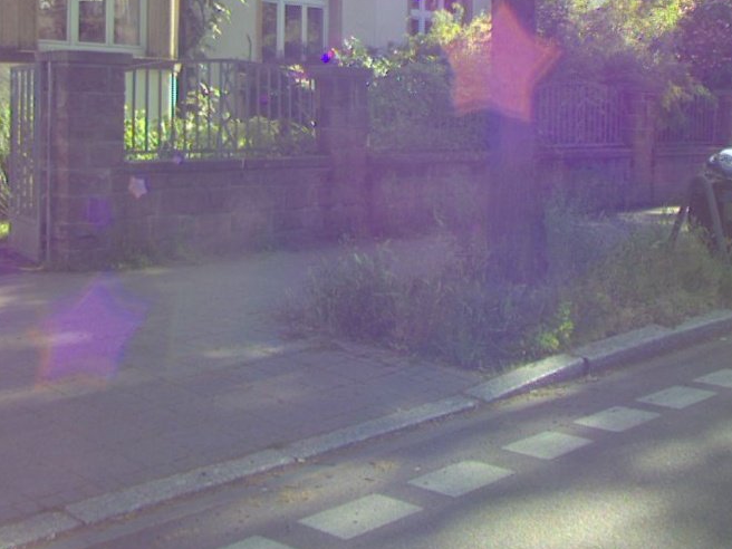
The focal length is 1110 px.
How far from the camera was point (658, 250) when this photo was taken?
9.63 meters

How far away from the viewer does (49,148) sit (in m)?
9.05

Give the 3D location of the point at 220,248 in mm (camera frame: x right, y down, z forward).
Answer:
(-1376, -232, 10338)

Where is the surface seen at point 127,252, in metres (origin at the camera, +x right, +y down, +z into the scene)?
(-2.07, -0.17, 9.48)

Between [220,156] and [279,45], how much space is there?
27.0ft

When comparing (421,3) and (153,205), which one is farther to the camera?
(421,3)

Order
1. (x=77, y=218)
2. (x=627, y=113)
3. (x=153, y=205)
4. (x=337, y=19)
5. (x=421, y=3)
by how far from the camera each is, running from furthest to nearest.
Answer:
1. (x=421, y=3)
2. (x=337, y=19)
3. (x=627, y=113)
4. (x=153, y=205)
5. (x=77, y=218)

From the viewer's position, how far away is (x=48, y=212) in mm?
9183

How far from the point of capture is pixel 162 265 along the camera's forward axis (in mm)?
9357

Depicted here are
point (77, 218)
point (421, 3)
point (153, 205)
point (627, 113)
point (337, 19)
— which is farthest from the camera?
point (421, 3)

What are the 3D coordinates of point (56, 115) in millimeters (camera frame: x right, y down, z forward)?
(-2609, -1272, 9024)

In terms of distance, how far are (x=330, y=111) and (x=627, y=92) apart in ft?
21.8

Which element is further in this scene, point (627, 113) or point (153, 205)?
point (627, 113)

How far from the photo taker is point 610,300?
8.07 m

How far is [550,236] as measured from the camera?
8395 mm

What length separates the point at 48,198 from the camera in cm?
917

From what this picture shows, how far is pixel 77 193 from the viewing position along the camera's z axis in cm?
902

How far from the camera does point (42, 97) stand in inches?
353

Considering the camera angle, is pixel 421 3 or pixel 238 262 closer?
pixel 238 262

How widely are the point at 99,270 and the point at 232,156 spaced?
1.98 m

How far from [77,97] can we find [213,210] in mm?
1839

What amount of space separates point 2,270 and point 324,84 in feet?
13.5

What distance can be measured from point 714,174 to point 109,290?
17.9 ft
